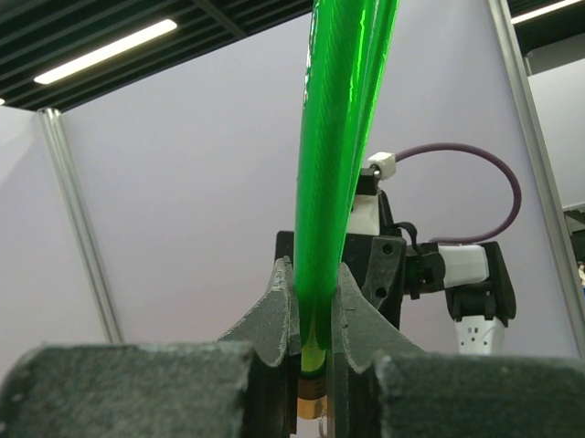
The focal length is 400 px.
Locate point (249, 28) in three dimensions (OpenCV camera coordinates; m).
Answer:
(-0.319, -1.417, 2.971)

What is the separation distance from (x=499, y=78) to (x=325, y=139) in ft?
2.555

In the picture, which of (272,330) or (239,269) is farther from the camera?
(239,269)

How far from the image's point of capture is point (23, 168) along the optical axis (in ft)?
2.980

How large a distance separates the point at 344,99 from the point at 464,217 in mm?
756

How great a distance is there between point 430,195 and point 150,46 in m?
2.939

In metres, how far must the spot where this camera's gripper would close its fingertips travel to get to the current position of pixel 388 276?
0.138

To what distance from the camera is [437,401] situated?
31 millimetres

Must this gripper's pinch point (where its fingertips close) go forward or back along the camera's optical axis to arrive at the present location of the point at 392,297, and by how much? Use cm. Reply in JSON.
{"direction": "forward", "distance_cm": 12.8}

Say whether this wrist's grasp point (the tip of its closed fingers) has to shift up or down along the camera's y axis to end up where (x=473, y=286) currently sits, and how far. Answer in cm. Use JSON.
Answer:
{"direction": "down", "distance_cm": 7.5}

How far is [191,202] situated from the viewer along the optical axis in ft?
3.035

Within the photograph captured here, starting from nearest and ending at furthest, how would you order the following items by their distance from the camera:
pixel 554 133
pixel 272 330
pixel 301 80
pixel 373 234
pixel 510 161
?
pixel 272 330 < pixel 373 234 < pixel 510 161 < pixel 301 80 < pixel 554 133

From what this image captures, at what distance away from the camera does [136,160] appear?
0.954 m

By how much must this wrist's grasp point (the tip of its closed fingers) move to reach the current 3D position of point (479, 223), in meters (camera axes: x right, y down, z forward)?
(0.360, -0.011, 0.606)

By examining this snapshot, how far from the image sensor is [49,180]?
96.5 centimetres

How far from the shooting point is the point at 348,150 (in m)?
0.088

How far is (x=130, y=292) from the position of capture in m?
0.992

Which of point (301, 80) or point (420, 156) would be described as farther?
point (301, 80)

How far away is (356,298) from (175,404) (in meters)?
0.076

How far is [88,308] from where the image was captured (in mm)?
966

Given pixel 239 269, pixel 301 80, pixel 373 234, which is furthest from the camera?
pixel 239 269

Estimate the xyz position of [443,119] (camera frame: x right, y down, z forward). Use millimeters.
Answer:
(296, -194, 752)

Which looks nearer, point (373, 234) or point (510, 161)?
point (373, 234)

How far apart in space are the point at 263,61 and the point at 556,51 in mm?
5462

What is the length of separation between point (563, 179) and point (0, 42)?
4450 mm

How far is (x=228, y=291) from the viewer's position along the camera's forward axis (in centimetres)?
92.0

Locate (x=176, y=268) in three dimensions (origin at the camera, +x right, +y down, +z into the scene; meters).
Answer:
(-0.270, 0.118, 0.951)
